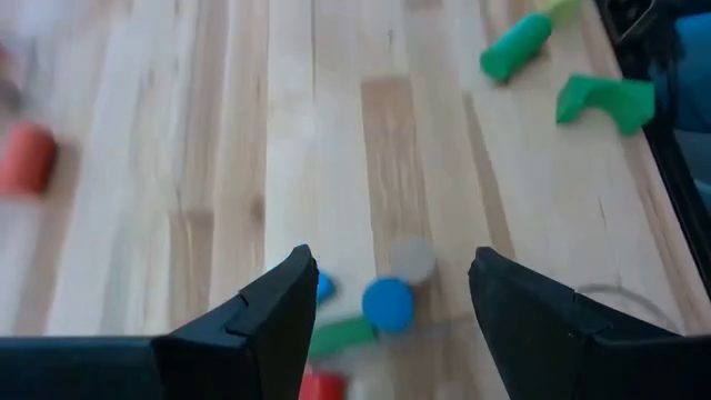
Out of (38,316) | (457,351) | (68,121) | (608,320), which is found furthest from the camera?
(68,121)

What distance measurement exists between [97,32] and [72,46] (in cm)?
2.8

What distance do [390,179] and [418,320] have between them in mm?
113

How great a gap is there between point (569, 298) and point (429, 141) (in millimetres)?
247

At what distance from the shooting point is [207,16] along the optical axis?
373 mm

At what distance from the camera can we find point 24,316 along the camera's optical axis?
28.1cm

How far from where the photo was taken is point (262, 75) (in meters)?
0.343

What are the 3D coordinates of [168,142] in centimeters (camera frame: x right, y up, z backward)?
(-17.4, 5.5, -32.6)

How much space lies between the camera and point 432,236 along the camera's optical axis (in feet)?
0.916

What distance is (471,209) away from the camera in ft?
0.933

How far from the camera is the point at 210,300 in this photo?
10.84 inches

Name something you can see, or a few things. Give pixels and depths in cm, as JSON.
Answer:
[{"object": "green bar", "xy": [338, 332], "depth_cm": 24.5}, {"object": "tan cylinder", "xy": [413, 261], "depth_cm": 21.5}, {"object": "blue cylinder", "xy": [388, 302], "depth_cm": 20.7}]

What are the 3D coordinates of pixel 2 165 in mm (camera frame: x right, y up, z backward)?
(-297, 32, -297)

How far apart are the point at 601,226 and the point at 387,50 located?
238mm

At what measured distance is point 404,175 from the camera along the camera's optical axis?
0.979ft

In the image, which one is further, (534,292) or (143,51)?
(143,51)

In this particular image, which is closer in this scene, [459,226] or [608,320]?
[608,320]

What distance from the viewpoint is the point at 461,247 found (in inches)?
10.82
